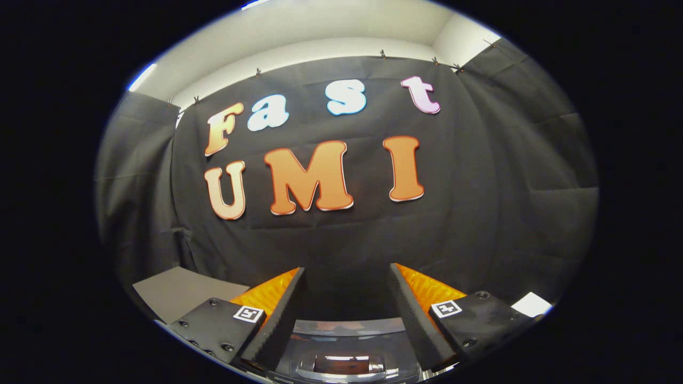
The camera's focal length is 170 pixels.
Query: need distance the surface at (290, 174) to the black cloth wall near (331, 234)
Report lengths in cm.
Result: Straight line: 34.6 centimeters.
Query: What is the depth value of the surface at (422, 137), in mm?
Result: It's 706 millimeters away.
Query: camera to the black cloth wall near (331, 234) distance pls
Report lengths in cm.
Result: About 71.8 centimeters.
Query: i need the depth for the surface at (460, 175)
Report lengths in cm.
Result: About 70.4 centimeters from the camera.
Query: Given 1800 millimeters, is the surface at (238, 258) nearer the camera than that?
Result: Yes
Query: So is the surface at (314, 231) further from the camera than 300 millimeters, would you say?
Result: Yes
